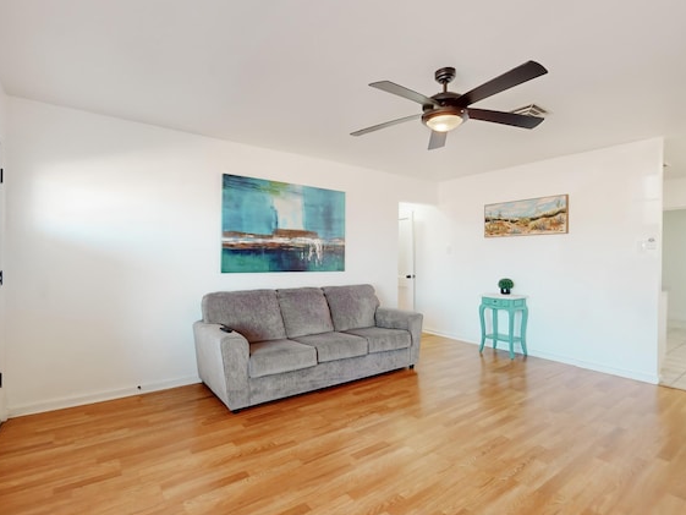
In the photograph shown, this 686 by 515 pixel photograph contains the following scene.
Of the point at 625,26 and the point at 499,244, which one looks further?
the point at 499,244

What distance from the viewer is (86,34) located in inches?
79.2

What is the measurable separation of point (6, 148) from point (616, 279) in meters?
5.77

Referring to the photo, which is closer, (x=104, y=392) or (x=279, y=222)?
(x=104, y=392)

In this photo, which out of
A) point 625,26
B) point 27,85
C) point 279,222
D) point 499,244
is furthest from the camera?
point 499,244

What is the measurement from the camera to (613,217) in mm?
4039

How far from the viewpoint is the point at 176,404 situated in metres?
3.07

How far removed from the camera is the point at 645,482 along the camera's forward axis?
2067 mm

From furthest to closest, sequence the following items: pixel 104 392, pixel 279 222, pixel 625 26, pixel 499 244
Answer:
pixel 499 244 → pixel 279 222 → pixel 104 392 → pixel 625 26

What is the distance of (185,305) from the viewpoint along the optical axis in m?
3.54

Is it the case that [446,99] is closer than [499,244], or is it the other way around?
[446,99]

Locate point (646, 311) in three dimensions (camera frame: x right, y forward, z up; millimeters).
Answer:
(3127, 3813, -554)

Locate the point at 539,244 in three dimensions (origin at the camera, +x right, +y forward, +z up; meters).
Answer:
(2.49, 4.67, 0.17)

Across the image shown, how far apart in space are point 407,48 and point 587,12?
2.91ft

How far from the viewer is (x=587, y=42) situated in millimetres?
2055

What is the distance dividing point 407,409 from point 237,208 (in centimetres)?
253

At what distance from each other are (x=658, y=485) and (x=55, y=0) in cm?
401

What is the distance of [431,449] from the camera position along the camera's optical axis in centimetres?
239

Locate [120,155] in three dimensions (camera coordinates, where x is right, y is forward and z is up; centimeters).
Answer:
(-196, 320, 89)

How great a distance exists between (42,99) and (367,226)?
3.51m

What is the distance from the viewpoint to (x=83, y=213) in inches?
119

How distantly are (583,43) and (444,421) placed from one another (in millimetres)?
2624

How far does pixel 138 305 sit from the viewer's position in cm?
329
